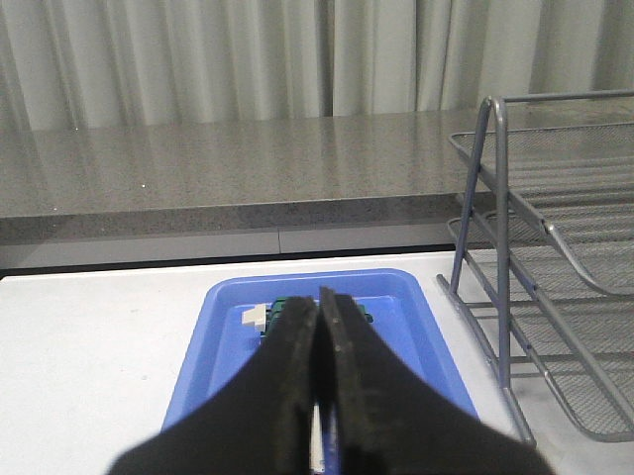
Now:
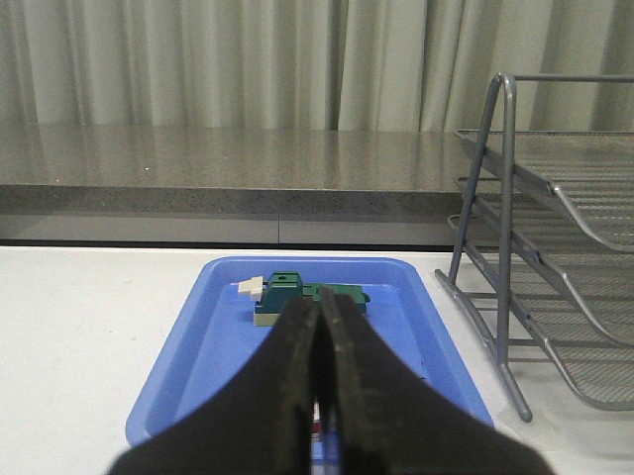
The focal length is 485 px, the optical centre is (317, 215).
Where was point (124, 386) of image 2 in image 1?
[139, 433]
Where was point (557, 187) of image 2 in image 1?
[551, 226]
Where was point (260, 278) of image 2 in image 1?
[262, 306]
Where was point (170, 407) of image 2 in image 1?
hidden
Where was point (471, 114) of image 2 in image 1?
[467, 89]
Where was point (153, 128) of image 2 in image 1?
[146, 128]
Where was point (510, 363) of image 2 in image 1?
[513, 381]
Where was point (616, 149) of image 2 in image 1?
[614, 144]
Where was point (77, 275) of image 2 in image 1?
[84, 306]
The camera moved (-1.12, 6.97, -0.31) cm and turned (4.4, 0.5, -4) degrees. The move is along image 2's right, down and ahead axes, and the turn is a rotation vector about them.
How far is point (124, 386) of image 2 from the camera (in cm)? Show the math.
In image 1: (139, 433)
Lens distortion: small
Corrected for the turn = (139, 433) rotated by (-4.4, -0.5, 4) degrees = (111, 466)
Disparity in y = 466 - 386 = 80 px
Pixels from centre = 466 - 215 = 251 px
Depth = (focal length * move down - pixels from centre * move ahead) / disparity = (485 * 6.97 - 251 * (-0.31)) / 80 = (3380.45 - (-77.81)) / 80 = 3458.26 / 80 = 43.2 cm
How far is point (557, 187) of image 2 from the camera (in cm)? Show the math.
In image 1: (551, 226)
Lens distortion: small
Corrected for the turn = (551, 226) rotated by (-4.4, -0.5, 4) degrees = (545, 279)
Disparity in y = 279 - 187 = 92 px
Pixels from centre = 279 - 215 = 64 px
Depth = (focal length * move down - pixels from centre * move ahead) / disparity = (485 * 6.97 - 64 * (-0.31)) / 92 = (3380.45 - (-19.84)) / 92 = 3400.29 / 92 = 37.0 cm
